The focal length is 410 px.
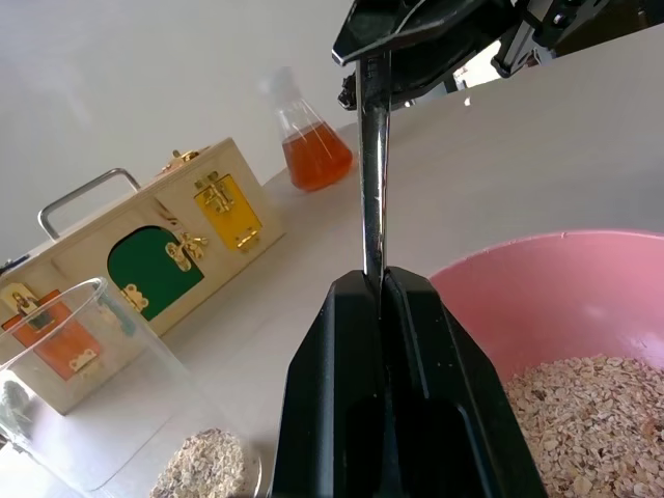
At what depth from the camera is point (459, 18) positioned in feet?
0.37

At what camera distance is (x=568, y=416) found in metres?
0.15

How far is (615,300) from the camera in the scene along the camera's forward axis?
0.486ft

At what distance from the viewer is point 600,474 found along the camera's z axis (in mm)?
129

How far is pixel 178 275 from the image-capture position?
0.39 m

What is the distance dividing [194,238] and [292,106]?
0.727ft

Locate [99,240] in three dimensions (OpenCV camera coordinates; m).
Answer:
(-0.198, -0.009, 0.346)

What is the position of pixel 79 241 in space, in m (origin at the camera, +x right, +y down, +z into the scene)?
(-0.210, -0.008, 0.338)

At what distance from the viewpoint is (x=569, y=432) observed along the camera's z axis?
0.14 m

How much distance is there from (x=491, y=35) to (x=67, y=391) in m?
0.19

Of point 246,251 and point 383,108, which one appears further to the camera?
point 246,251

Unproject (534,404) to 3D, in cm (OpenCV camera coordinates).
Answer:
(7.8, 5.9, 15.5)

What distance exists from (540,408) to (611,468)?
0.03 meters

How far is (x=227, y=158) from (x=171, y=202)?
2.83 inches

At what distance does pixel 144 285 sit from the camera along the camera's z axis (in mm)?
369

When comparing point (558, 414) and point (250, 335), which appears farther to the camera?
point (250, 335)

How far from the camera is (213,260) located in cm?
40.6

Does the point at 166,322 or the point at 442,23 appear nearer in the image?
the point at 442,23

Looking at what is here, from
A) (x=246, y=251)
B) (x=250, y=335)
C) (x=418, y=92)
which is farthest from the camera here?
(x=246, y=251)

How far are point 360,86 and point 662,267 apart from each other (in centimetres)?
11.6

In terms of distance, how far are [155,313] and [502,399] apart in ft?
1.21

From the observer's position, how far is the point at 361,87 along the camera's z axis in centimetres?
11.2

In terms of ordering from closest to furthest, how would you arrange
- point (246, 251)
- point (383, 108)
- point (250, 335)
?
point (383, 108) → point (250, 335) → point (246, 251)
